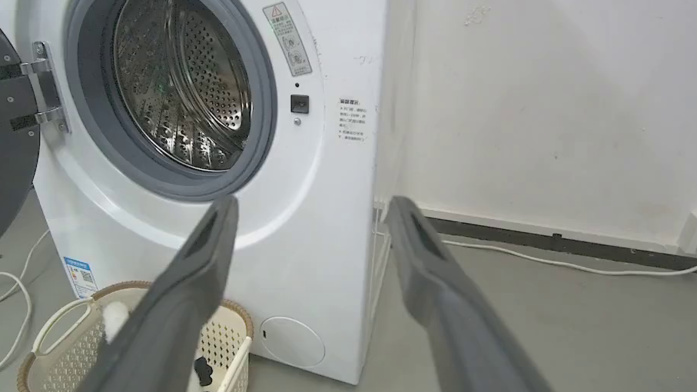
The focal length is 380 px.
the spot at pixel column 366, row 213 vs the spot at pixel column 90, row 157 closest: the spot at pixel column 366, row 213
the spot at pixel column 73, row 32 vs the spot at pixel column 476, row 258 closest: the spot at pixel column 73, row 32
the spot at pixel column 482, row 186 vs the spot at pixel column 200, row 195 closest: the spot at pixel column 200, row 195
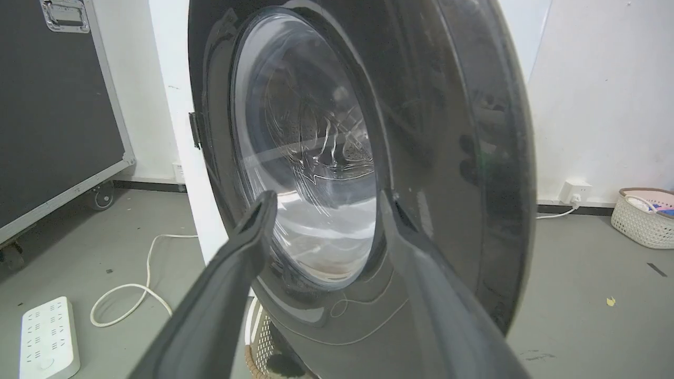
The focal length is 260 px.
the spot at pixel column 519, row 343 vs the spot at pixel column 612, row 266 closest: the spot at pixel column 519, row 343
the black wheeled case at column 58, row 105 vs the spot at pixel column 574, row 342 closest: the spot at pixel column 574, row 342
the spot at pixel column 528, row 317 vs the spot at pixel column 135, row 259 closest: the spot at pixel column 528, row 317
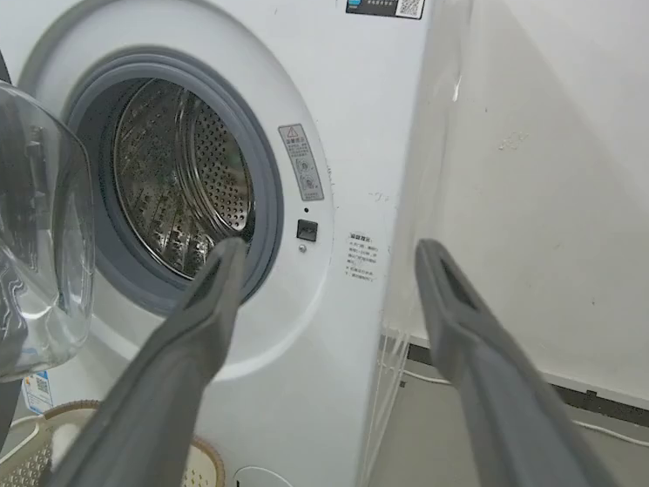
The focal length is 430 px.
the spot at pixel column 622, row 141 vs the spot at pixel column 607, row 393 closest: the spot at pixel column 622, row 141
the spot at pixel column 210, row 23 vs the spot at pixel column 575, row 291 closest: the spot at pixel column 210, row 23
the spot at pixel column 139, row 63 vs the spot at pixel column 456, row 186 closest: the spot at pixel column 139, row 63
